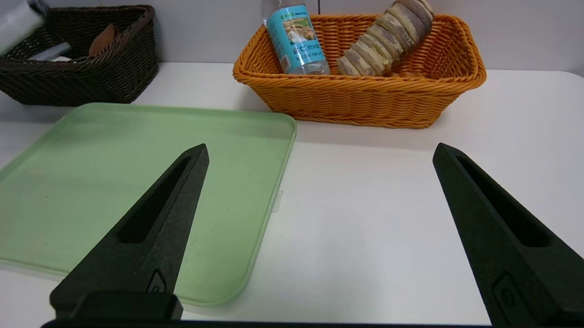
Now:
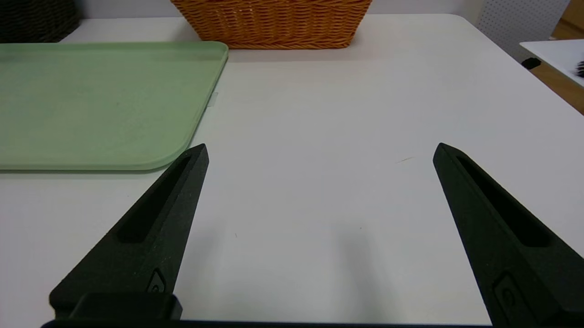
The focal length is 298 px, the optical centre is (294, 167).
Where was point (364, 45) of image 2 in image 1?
[452, 124]
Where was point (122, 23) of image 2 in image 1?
[196, 72]
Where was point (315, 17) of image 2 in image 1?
[395, 103]
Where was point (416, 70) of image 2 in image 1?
[514, 174]
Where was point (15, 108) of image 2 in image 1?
[100, 192]
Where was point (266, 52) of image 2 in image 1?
[337, 127]
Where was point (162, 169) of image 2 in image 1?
[224, 305]
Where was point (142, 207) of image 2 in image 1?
on the gripper
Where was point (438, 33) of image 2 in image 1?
[546, 108]
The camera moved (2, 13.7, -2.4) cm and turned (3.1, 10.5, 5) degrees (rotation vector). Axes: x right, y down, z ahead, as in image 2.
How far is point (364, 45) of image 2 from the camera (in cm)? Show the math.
In image 1: (452, 124)
Lens distortion: small
With the camera's turn undone = (452, 124) rotated by (-3.1, -10.5, -5) degrees = (384, 133)
Disparity in y = 133 − 45 = 88 px
Pixels from centre = 133 − 167 = -34 px
Depth = (focal length × move down − pixels from centre × move ahead) / disparity = (298 × 13.7 − (-34) × (-2.4)) / 88 = (4082.6 − 81.6) / 88 = 4001 / 88 = 45.5 cm
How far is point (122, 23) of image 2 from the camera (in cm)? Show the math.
In image 1: (196, 72)
Lens distortion: small
With the camera's turn undone = (196, 72) rotated by (-3.1, -10.5, -5) degrees = (125, 94)
Disparity in y = 94 − 23 = 71 px
Pixels from centre = 94 − 167 = -73 px
Depth = (focal length × move down − pixels from centre × move ahead) / disparity = (298 × 13.7 − (-73) × (-2.4)) / 71 = (4082.6 − 175.2) / 71 = 3907.4 / 71 = 55.0 cm
